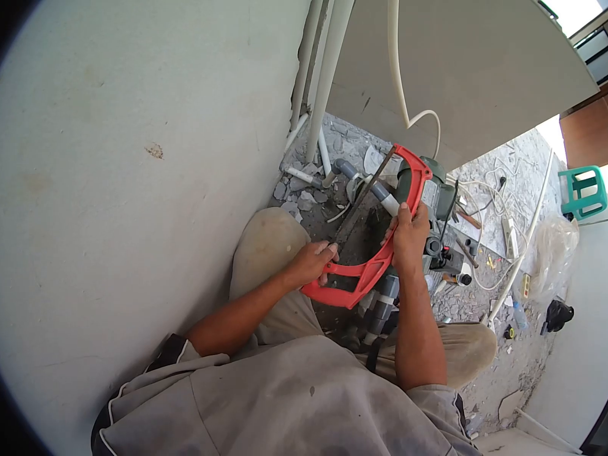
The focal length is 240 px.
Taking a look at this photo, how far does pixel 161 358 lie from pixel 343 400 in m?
0.235

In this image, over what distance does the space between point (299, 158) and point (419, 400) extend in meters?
0.778

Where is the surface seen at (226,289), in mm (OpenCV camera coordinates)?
(-205, 160, 576)

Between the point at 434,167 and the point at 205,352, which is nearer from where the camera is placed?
the point at 205,352

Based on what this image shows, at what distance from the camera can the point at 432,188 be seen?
23.19 inches

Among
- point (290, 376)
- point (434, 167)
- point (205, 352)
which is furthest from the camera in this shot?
point (434, 167)

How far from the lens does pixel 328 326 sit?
30.90 inches

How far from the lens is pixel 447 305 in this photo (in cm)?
81.6

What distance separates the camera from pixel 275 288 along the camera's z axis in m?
0.416

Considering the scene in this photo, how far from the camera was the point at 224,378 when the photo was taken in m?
0.238

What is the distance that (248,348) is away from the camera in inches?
15.94

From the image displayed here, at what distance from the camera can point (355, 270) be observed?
46.7cm

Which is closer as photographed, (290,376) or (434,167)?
(290,376)

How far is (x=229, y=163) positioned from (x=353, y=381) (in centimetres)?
33.3

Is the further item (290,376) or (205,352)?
(205,352)

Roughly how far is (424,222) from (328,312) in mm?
525

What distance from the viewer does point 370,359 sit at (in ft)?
1.475

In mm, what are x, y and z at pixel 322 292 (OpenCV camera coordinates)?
(38, 138, 487)

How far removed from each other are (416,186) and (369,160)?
42.9 cm

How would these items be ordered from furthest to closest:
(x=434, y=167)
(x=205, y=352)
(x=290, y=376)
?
(x=434, y=167)
(x=205, y=352)
(x=290, y=376)

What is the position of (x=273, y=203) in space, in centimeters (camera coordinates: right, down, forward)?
(-10.6, -8.5, 79.8)

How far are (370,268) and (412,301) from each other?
0.373ft

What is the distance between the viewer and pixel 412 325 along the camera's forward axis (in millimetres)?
345
